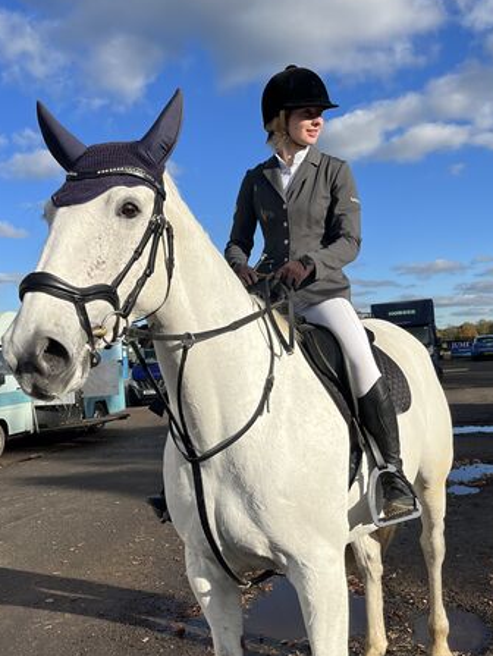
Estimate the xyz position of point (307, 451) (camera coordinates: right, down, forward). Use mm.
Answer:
(242, 486, 2648)

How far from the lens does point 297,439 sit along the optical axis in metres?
2.64

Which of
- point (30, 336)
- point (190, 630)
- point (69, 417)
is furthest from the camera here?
point (69, 417)

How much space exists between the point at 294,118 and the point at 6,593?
203 inches

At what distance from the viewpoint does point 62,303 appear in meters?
2.03

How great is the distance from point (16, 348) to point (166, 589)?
458 cm

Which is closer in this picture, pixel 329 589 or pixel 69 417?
pixel 329 589

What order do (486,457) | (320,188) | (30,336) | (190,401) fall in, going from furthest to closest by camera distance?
(486,457)
(320,188)
(190,401)
(30,336)

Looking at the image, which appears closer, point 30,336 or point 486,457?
point 30,336

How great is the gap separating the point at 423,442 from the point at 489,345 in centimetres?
5194

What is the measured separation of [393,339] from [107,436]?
50.0ft

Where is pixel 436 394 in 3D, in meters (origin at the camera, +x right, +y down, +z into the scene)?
(1.25, 0.43, 4.38)

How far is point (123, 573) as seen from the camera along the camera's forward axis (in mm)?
6529

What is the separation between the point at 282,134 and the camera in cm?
332

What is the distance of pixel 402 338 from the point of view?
4.48 meters

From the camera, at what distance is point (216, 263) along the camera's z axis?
265 centimetres

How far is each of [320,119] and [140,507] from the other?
7109mm

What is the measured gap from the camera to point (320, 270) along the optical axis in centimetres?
296

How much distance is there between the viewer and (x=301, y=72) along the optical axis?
127 inches

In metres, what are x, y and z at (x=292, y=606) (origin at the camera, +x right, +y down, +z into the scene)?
(0.36, 2.18, 5.27)

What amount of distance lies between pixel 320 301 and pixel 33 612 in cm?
415

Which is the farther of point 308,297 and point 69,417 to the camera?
point 69,417

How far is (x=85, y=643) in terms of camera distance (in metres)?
4.97
